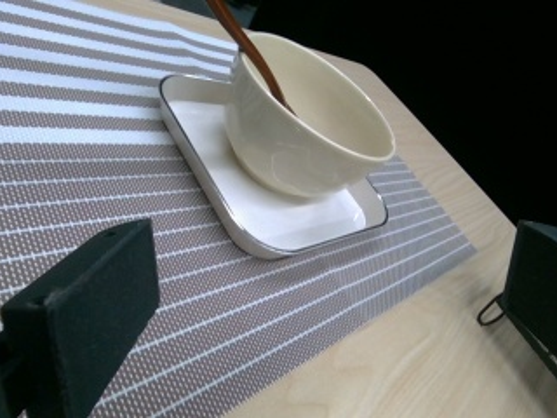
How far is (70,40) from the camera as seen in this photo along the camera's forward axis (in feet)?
0.847

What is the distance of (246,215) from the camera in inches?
9.18

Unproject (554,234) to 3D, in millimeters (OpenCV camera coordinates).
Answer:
(62, 6, 81)

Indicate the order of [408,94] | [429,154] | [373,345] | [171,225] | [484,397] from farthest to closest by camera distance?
[408,94] > [429,154] > [484,397] > [373,345] > [171,225]

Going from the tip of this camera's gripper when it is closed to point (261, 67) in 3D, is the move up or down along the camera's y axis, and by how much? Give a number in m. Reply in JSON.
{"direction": "up", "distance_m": 0.093}

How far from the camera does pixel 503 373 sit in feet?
0.894

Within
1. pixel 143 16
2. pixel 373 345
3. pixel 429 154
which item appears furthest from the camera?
pixel 429 154

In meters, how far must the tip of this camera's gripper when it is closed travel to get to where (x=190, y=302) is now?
0.094

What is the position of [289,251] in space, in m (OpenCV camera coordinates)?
(0.007, 0.024, 0.209)

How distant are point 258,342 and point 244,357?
0.012 metres

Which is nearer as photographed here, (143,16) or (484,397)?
(484,397)

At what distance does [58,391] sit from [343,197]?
0.263 m

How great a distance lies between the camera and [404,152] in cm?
45.8

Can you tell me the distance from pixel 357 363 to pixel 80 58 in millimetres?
256

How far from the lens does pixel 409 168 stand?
1.432 feet

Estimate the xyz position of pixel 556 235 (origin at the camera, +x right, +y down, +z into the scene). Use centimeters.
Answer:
(6.1, 0.6, 8.0)

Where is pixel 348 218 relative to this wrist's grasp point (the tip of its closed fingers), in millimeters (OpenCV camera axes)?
(39, 0, 177)

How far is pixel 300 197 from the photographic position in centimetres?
27.2

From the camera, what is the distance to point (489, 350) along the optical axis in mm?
282

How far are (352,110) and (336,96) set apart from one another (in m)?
0.017

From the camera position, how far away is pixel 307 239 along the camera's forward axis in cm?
24.8

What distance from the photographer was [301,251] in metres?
0.214

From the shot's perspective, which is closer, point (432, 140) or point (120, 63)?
point (120, 63)

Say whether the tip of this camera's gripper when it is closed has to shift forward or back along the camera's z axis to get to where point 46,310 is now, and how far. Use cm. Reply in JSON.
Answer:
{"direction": "back", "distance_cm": 5.8}

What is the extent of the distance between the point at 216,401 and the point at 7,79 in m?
0.198

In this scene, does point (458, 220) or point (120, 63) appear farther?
point (458, 220)

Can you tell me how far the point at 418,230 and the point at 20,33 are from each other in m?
0.333
